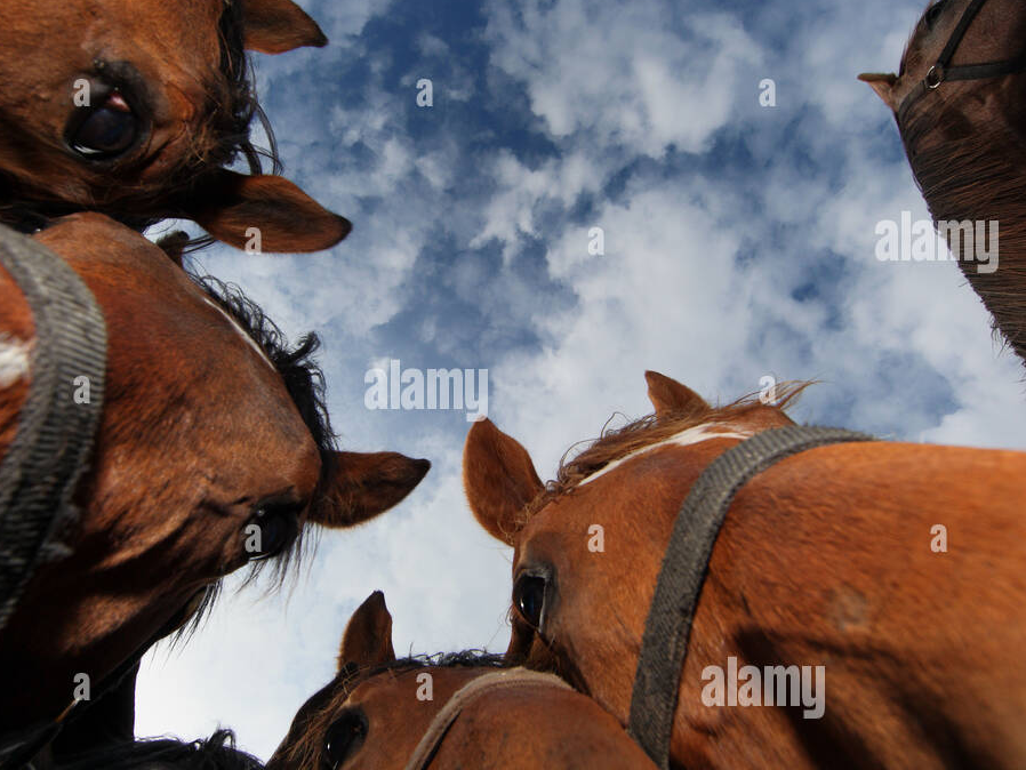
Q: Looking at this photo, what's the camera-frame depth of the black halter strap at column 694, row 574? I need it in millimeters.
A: about 462 mm
